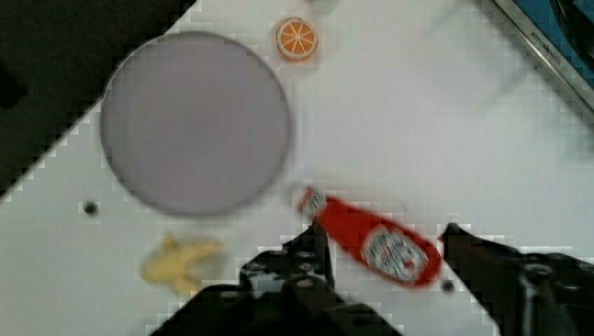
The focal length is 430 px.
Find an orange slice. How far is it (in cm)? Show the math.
Pixel: (296, 38)
Edges: (275, 39), (317, 39)
Size in pixels = 317 - 275 = 42 px
Real size ≈ 5.5 cm
Depth = focal length * real size / size in pixels = 430 * 5.5 / 42 = 56.3 cm
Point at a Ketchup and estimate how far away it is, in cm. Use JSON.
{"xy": [376, 242], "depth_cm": 51.8}
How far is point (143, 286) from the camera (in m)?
0.566
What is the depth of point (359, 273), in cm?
56.6
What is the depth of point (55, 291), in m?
0.563
